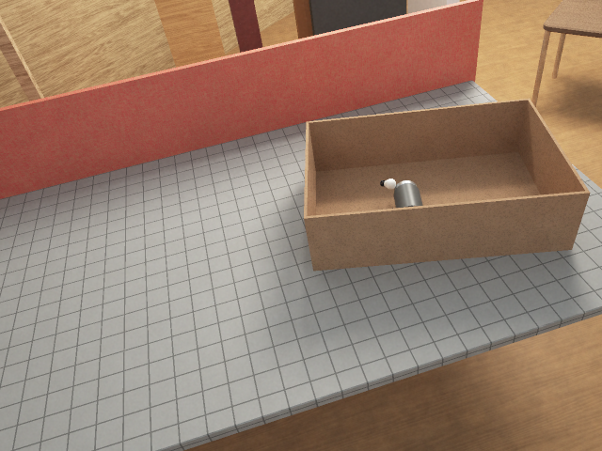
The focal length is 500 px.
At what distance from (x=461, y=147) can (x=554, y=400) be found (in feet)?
2.735

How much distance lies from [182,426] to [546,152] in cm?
103.1

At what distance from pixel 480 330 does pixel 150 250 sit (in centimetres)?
84.0

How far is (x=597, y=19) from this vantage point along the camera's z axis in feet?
7.770

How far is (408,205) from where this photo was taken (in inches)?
47.72

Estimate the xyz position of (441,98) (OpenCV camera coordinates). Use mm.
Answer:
(481, -436, 1705)

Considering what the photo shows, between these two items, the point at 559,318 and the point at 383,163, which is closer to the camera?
the point at 559,318

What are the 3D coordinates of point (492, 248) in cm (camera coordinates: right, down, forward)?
(43.9, 5.3, 114.0)

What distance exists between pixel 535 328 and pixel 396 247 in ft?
1.091

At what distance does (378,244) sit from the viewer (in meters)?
1.139

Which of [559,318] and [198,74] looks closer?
[559,318]

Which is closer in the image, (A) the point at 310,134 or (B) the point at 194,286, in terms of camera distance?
(B) the point at 194,286

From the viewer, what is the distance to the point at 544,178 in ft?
4.096

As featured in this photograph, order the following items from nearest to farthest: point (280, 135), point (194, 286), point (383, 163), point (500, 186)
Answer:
point (194, 286)
point (500, 186)
point (383, 163)
point (280, 135)

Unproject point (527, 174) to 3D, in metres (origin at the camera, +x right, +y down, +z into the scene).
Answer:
(0.616, -0.140, 1.349)

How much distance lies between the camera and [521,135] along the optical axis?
1.386 metres

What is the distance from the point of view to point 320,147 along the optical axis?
4.700ft

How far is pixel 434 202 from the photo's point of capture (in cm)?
131.8

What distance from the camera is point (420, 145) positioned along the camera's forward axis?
141.8cm

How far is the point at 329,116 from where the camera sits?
171.8 cm

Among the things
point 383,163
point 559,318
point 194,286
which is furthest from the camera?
point 383,163

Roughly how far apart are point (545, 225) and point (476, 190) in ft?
0.880

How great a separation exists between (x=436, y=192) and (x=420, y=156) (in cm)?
14.8
